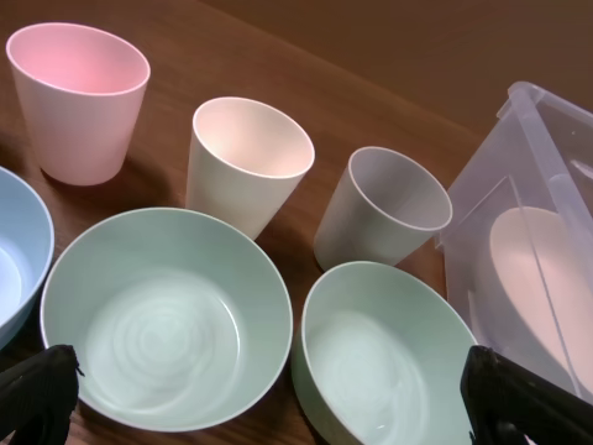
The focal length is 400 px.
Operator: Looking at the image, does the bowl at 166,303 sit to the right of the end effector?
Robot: no
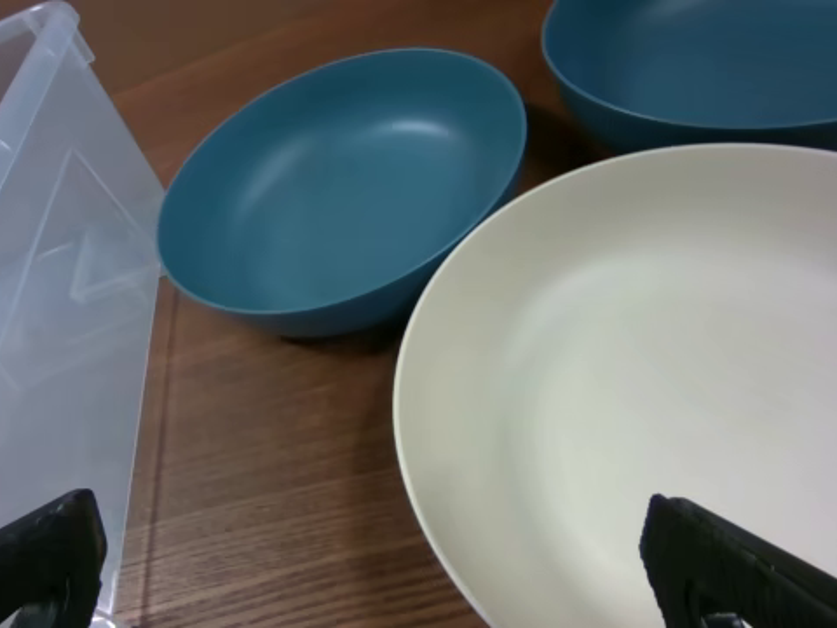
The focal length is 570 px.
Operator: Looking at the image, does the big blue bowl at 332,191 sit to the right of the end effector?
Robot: no
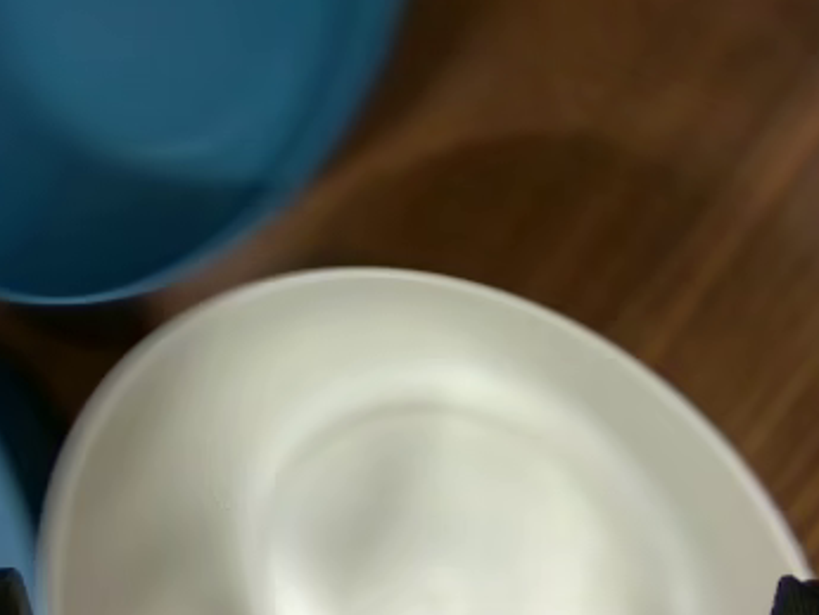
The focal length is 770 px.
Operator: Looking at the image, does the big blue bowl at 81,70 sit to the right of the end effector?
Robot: no
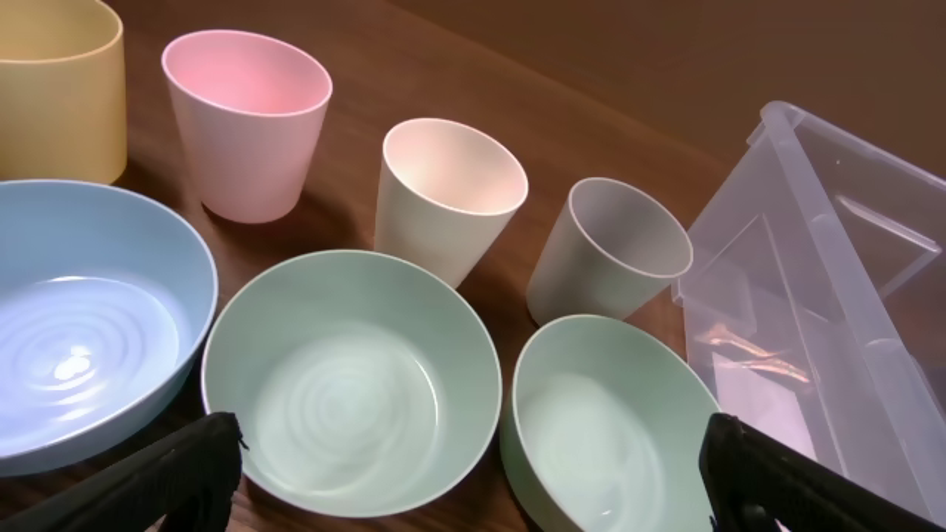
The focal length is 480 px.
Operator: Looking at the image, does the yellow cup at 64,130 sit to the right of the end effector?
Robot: no
